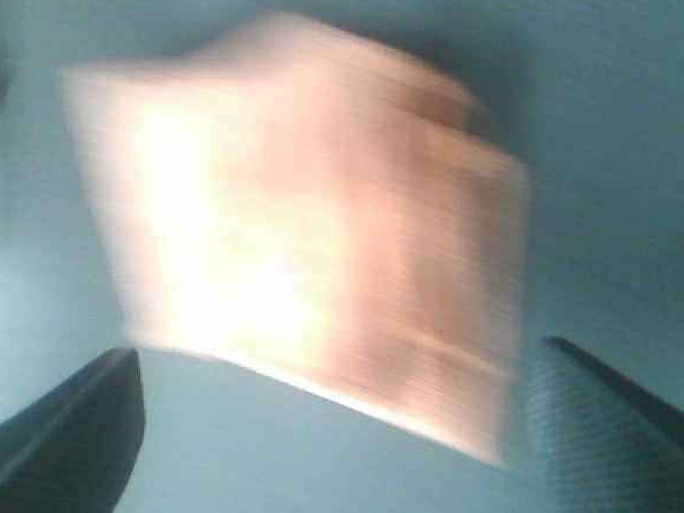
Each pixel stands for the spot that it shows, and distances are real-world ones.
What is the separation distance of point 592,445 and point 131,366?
0.08m

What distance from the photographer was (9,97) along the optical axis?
0.34 m

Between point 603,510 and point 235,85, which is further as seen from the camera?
point 235,85

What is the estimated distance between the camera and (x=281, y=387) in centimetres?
25.4

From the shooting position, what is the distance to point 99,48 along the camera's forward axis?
0.28 metres

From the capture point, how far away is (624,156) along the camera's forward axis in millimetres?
161

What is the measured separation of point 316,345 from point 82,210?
0.17m

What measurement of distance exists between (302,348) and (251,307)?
3.1cm

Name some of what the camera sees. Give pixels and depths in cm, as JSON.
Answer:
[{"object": "towel", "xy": [308, 230], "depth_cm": 23.0}]

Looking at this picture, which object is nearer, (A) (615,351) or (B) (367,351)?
(A) (615,351)

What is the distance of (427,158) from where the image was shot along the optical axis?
0.19 m

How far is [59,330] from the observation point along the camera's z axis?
35.9cm

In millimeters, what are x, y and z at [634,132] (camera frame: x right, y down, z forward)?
(78, -33, 158)

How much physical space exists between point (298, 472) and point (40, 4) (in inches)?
10.74

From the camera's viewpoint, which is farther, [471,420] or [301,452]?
[301,452]

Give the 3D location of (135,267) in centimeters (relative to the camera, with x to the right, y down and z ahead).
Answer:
(-10.7, 0.5, 30.1)

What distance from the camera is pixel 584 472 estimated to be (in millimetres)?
101

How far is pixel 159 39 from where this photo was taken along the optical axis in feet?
0.85
